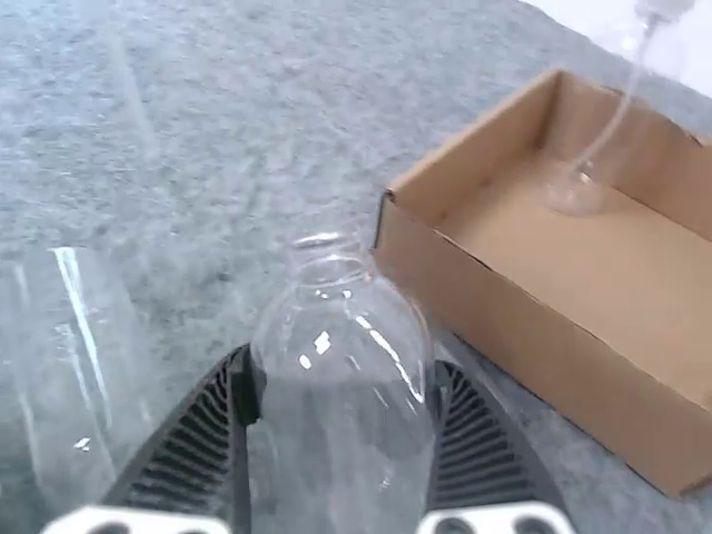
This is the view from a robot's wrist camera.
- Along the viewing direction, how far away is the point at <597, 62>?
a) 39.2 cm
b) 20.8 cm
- a
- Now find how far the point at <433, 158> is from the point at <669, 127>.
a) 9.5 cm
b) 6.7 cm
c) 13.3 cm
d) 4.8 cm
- c
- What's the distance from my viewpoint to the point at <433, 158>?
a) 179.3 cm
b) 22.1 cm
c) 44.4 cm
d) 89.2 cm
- b
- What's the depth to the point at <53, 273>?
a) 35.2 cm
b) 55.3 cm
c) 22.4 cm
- c
